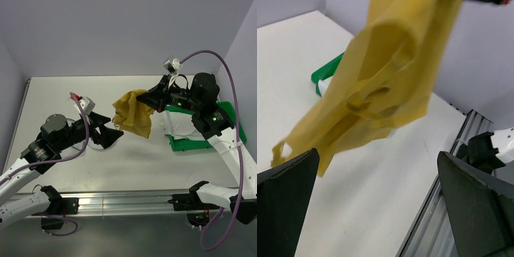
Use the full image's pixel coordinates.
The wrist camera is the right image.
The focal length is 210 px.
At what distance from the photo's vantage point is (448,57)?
71.1 centimetres

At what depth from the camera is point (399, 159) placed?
55.0 centimetres

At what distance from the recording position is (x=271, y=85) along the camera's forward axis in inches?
21.47

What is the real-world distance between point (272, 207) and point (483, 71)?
731 millimetres

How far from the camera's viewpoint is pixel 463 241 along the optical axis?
100 mm

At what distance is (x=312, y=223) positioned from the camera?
15.79 inches

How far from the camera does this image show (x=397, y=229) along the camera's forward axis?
44.8 centimetres

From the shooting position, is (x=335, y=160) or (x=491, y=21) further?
(x=491, y=21)

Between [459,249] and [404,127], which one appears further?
[404,127]

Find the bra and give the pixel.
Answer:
[381, 91]

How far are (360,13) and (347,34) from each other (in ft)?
0.302

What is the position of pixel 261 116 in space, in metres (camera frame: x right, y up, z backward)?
(-0.290, 0.028, -0.489)

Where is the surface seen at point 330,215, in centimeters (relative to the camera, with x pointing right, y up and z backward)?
(-11.1, -17.5, -42.1)

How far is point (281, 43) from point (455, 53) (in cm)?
55.8

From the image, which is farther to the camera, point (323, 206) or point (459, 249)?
point (323, 206)

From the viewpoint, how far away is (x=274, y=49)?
0.619 metres

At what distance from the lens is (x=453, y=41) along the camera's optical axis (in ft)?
2.219

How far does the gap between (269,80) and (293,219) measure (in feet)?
1.775
